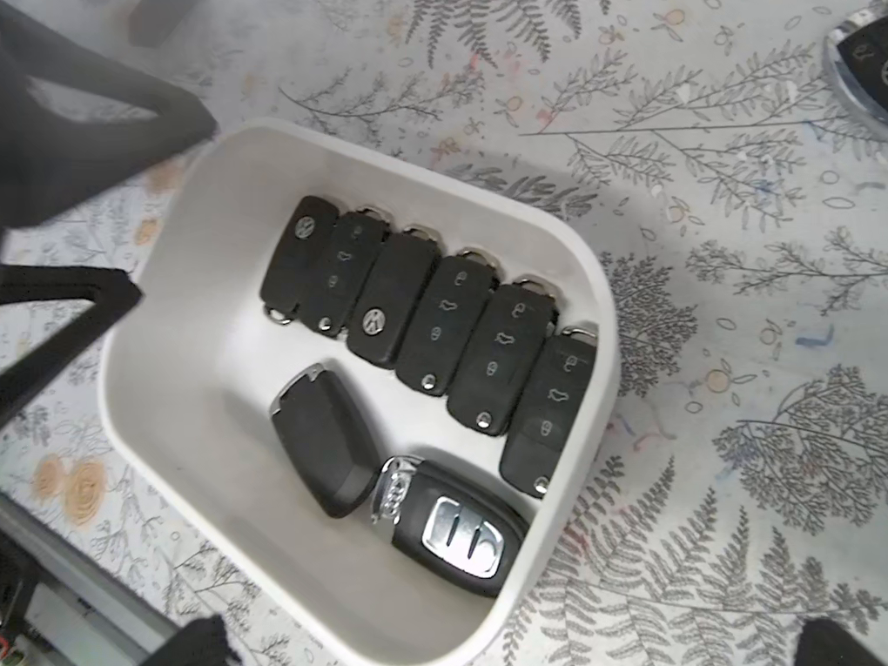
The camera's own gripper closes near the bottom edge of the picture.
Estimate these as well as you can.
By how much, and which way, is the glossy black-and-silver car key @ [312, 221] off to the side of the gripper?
left by 11 cm
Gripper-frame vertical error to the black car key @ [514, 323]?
down by 3 cm
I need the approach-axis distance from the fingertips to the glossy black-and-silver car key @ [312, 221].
25 cm
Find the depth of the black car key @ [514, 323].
26 cm
